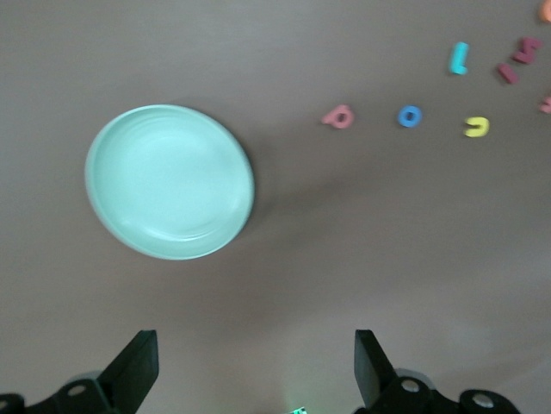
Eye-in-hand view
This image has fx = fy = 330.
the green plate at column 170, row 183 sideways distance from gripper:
12.7 cm to the left
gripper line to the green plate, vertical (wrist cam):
7.4 cm up
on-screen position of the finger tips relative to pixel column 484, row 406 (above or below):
above
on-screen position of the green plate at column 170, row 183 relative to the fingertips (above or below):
above
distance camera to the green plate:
42.4 cm
